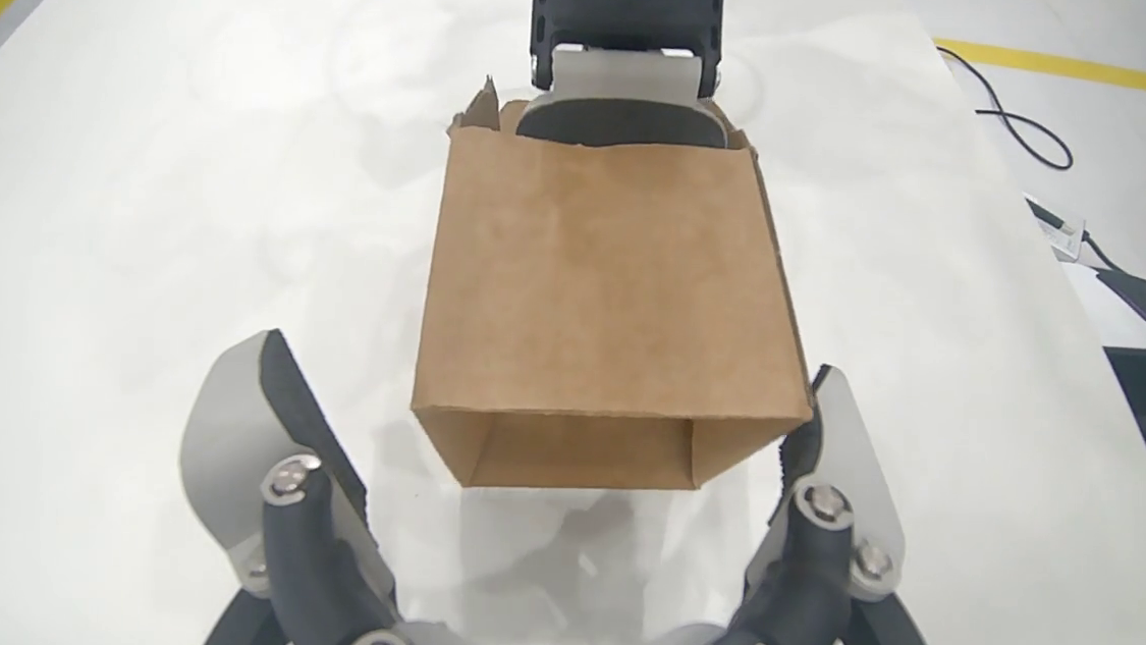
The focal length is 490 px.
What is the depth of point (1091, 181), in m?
1.106
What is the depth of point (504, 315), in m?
0.103
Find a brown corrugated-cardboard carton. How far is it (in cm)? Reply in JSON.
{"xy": [609, 331], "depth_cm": 10.3}
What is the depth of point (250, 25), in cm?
27.4
